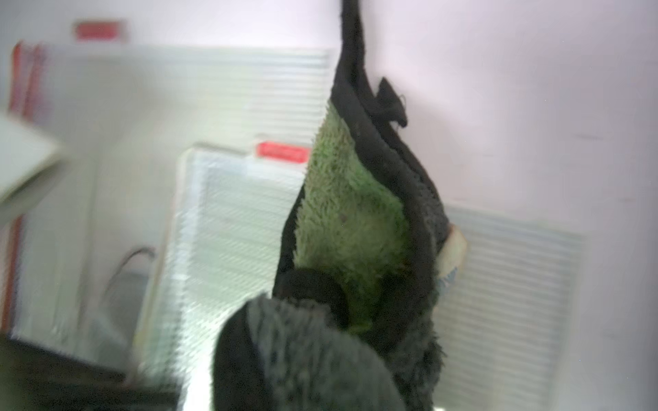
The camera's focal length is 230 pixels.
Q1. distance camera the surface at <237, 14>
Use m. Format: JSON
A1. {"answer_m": 0.120}

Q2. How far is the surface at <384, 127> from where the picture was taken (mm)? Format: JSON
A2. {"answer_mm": 98}

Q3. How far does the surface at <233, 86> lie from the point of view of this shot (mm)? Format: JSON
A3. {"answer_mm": 119}

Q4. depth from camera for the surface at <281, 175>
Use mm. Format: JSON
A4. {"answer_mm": 114}

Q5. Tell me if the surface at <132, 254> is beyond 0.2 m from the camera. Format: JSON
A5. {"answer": false}

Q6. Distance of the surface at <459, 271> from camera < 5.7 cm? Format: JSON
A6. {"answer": false}

